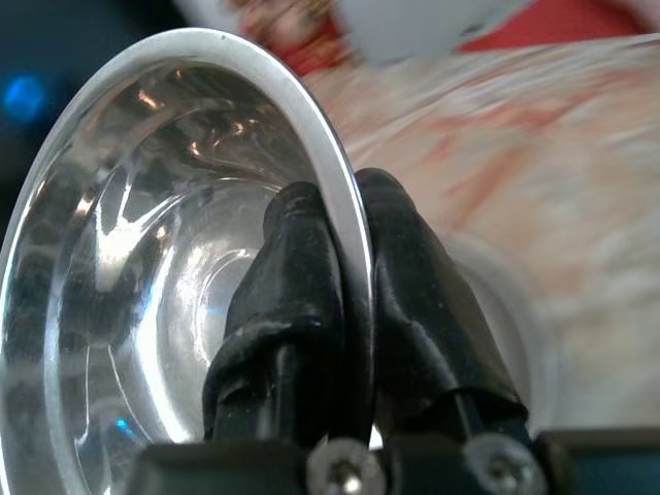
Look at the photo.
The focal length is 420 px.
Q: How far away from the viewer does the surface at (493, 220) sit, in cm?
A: Close to 31.1 cm.
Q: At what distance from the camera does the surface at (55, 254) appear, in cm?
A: Around 14.7 cm.
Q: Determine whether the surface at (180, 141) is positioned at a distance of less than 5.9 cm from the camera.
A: no
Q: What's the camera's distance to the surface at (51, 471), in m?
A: 0.135 m, roughly.
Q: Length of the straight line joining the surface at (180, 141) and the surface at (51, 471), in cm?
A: The distance is about 11.4 cm.
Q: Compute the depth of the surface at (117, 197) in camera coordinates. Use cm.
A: The surface at (117, 197) sits about 14.5 cm away.
